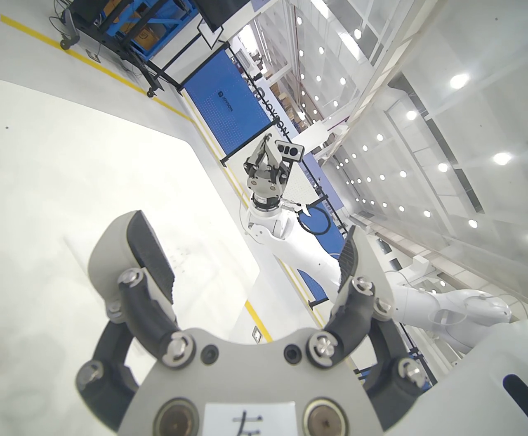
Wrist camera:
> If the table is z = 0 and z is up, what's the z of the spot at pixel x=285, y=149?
Measured up from the table, the spot at pixel x=285, y=149 is at 11.9 inches.
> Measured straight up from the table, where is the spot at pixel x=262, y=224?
The spot at pixel x=262, y=224 is 7.0 inches above the table.
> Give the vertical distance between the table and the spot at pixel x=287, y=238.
The spot at pixel x=287, y=238 is 8.3 inches above the table.
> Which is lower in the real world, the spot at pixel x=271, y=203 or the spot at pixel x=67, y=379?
The one that's lower is the spot at pixel x=67, y=379.
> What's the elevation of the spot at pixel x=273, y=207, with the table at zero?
Relative to the table, the height of the spot at pixel x=273, y=207 is 8.7 inches.
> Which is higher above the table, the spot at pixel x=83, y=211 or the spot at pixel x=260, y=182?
The one that's higher is the spot at pixel x=260, y=182.
